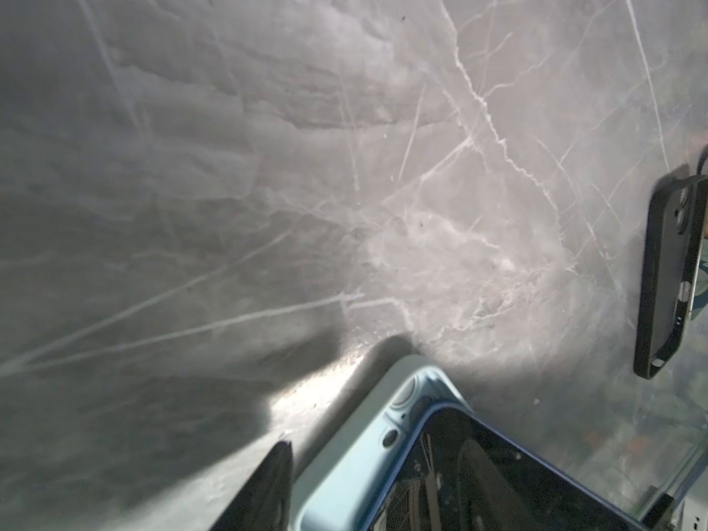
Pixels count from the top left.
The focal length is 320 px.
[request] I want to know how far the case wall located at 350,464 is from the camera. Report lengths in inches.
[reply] Its depth is about 4.7 in.
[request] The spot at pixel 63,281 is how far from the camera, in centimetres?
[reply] 7.7 cm or so.
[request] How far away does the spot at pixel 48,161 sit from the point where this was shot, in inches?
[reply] Approximately 2.9 in.
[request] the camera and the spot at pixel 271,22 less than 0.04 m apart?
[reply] No
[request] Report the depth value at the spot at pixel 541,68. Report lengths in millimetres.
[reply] I'd say 140 mm.
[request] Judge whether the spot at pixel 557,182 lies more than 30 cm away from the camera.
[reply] No
